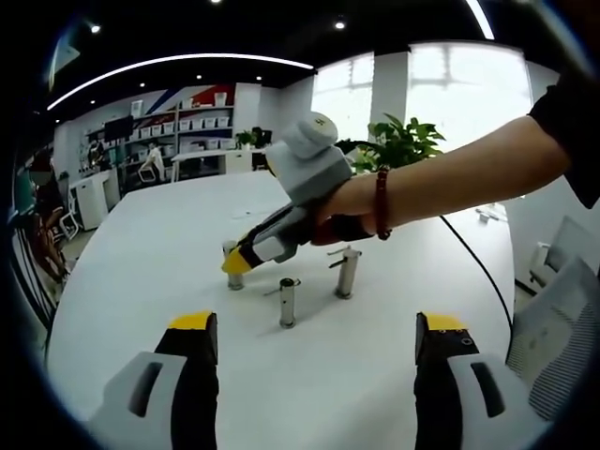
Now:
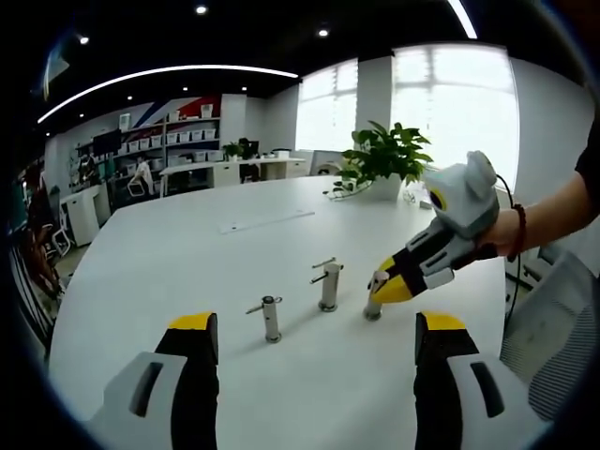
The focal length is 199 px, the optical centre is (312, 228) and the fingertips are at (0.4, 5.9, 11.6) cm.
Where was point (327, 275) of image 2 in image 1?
[346, 260]
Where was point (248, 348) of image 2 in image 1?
[262, 333]
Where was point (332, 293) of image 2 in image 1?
[349, 280]
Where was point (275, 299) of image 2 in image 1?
[294, 281]
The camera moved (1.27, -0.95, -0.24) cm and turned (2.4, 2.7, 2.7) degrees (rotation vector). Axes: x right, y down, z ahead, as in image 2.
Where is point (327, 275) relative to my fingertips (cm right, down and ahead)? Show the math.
Same point in image 1: (346, 260)
Lens distortion: small
Corrected for the turn = (346, 260) rotated by (-2.4, -2.7, -2.7) degrees = (338, 267)
Shift in x = 338 - 327 = 11 px
Pixels from centre = 338 - 312 = 26 px
Depth = (focal length × move right - pixels from centre × move ahead) / shift = (199 × 1.27 - 26 × (-0.24)) / 11 = (252.73 - (-6.24)) / 11 = 258.97 / 11 = 23.5 cm
Right of the camera = (x - centre x) × depth / focal length = (327 - 312) × 23.5 / 199 = 1.8 cm
Down from the camera = (y - centre y) × depth / focal length = (275 - 228) × 23.5 / 199 = 5.6 cm
Offset = (right, down, depth) - fingertips = (1.8, 5.6, 23.5) - (0.4, 5.9, 11.6) = (1.4, -0.3, 11.9) cm
Between the fingers? no
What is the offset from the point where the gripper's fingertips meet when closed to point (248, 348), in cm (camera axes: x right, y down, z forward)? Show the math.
Same point in image 1: (262, 333)
Lens distortion: too large to triangulate
Depth by eye ≈ 18.2 cm
Right of the camera ≈ -7.0 cm
Down from the camera ≈ 13.1 cm
Offset = (right, down, depth) - fingertips = (-7.0, 13.1, 18.2) - (0.4, 5.9, 11.6) = (-7.4, 7.2, 6.6) cm
Between the fingers? no
